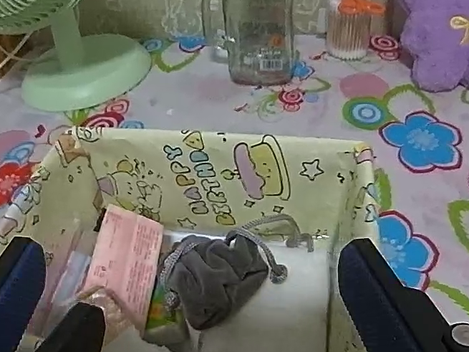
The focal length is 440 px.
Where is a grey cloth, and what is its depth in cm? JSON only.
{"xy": [215, 274], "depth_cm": 21.3}
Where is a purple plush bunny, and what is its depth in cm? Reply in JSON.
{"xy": [454, 35], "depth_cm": 40.4}
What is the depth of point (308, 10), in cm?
56.6
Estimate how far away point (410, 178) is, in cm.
33.8
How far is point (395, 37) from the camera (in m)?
0.547
